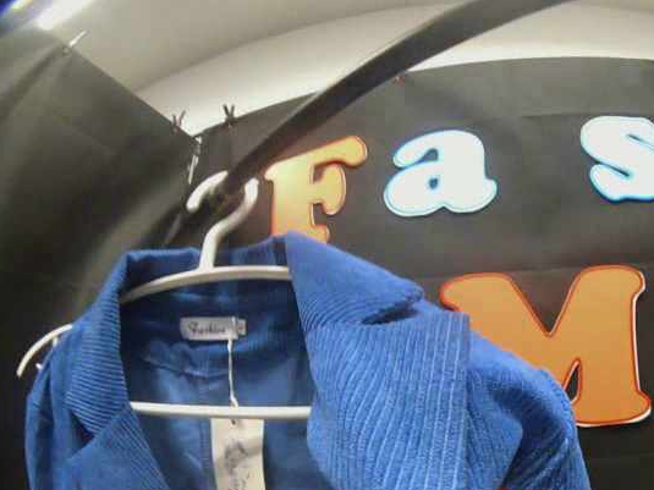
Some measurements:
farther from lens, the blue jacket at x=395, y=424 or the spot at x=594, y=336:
spot at x=594, y=336
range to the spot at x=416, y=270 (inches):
26
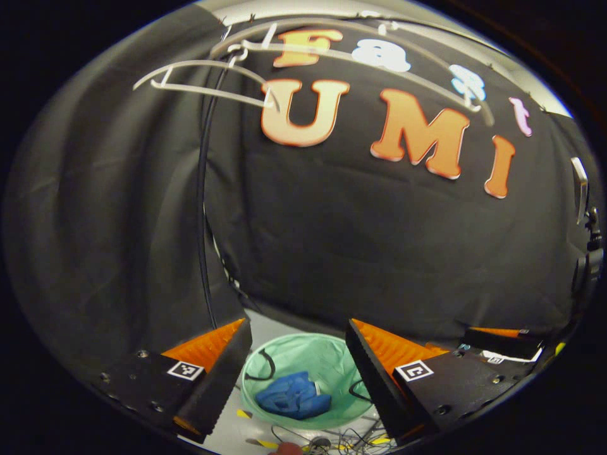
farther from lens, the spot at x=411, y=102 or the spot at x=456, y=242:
spot at x=456, y=242
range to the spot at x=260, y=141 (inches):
25
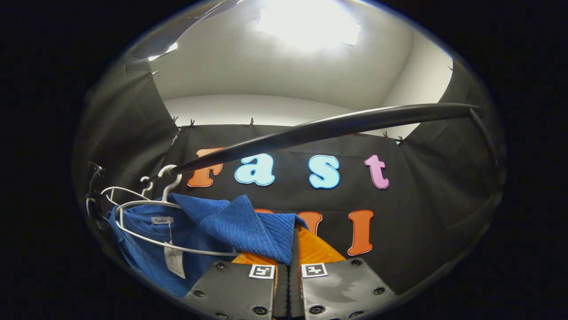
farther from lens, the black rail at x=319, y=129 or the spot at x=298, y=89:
spot at x=298, y=89
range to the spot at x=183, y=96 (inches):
88
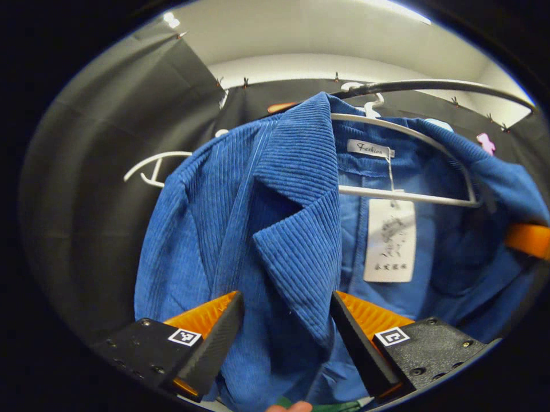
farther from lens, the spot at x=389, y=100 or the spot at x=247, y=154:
spot at x=389, y=100
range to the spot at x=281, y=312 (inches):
5
